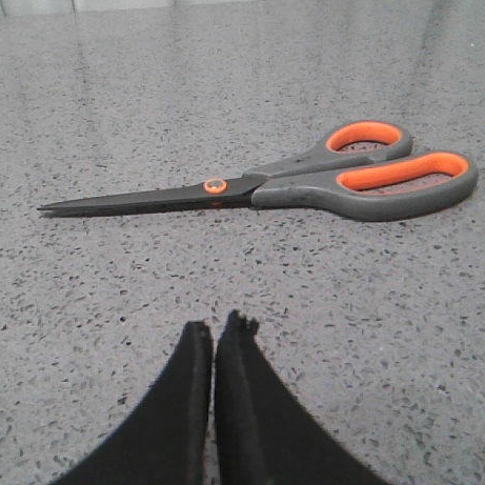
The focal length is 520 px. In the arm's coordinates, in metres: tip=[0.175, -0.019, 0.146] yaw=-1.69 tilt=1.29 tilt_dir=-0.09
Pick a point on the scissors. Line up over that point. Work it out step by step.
Scissors: at (360, 174)
Spot straight below the gripper: (220, 459)
Gap right in the image ~ 0.067 m
Gap up in the image ~ 0.132 m
Image right, in the arm's axes = (cos(yaw), sin(yaw)) = (cos(-1.69), sin(-1.69)) = (-0.119, -0.993)
Image up, in the arm's axes = (-sin(yaw), cos(yaw)) = (0.993, -0.119)
Move = gap right * image right + gap up * image up = 0.067 * (-0.119, -0.993) + 0.132 * (0.993, -0.119) = (0.123, -0.082) m
Goal = tip + move = (0.175, -0.019) + (0.123, -0.082) = (0.298, -0.101) m
Length of the move = sqrt(0.123**2 + (-0.082)**2) = 0.148 m
Lined up before moving (within 0.02 m)? 0.148 >= 0.02, so no
